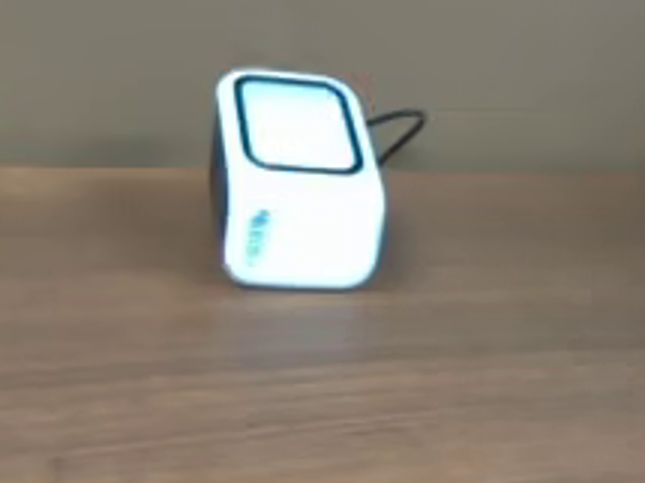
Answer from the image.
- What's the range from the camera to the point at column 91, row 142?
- 0.653 metres
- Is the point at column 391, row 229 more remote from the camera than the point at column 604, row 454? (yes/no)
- yes
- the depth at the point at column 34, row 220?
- 0.565 metres
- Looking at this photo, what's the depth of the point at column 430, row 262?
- 0.614 metres
